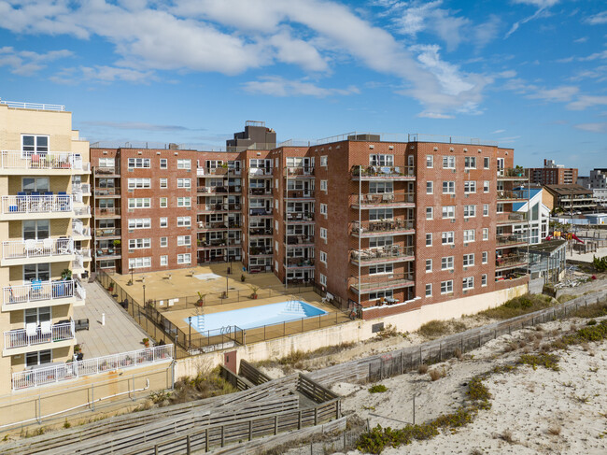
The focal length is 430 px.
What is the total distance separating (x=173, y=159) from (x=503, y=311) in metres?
42.4

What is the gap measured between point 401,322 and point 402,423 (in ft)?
49.2

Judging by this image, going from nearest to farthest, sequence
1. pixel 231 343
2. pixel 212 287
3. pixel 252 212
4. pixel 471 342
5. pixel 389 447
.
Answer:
pixel 389 447 → pixel 231 343 → pixel 471 342 → pixel 212 287 → pixel 252 212

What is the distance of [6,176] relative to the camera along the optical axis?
931 inches

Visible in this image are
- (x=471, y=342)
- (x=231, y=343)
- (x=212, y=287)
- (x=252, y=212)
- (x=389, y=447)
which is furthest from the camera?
(x=252, y=212)

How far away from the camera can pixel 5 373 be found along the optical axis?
23.4 meters

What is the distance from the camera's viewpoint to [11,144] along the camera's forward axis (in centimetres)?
2439

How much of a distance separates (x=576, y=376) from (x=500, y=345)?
8.44 meters

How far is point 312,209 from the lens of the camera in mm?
49875

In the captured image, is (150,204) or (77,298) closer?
(77,298)

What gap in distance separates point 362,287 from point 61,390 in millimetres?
24679

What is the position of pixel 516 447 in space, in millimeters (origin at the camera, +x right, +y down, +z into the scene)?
(11046, 11409, 22516)

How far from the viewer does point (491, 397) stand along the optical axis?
27891 mm

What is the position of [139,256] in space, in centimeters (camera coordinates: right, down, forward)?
(-2015, 356, 5347)

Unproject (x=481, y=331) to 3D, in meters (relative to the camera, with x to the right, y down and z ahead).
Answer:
(16.32, 9.51, 39.91)

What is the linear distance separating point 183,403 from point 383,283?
21.5 m

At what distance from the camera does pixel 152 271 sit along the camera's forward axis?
178 feet

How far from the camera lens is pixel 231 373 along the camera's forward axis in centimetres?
2978

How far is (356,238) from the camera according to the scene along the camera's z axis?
1588 inches

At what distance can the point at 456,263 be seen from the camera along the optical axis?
146ft

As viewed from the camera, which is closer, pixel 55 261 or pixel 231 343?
pixel 55 261

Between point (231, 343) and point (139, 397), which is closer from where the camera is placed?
point (139, 397)

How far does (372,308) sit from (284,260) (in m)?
14.6
